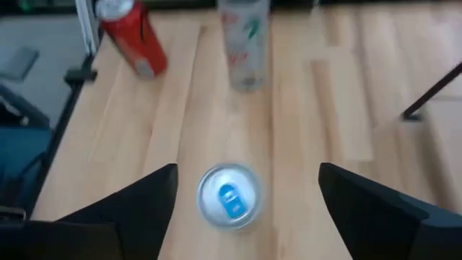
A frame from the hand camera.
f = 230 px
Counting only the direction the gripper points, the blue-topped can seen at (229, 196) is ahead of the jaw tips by 5 centimeters.
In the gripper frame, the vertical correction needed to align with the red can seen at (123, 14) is 9 centimeters up.
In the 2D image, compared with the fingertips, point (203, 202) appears lower.
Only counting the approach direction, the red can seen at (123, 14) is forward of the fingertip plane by 25 centimeters.
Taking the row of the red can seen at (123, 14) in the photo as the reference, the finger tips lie below it.
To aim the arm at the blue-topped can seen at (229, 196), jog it 1 centimeter left and 5 centimeters down.
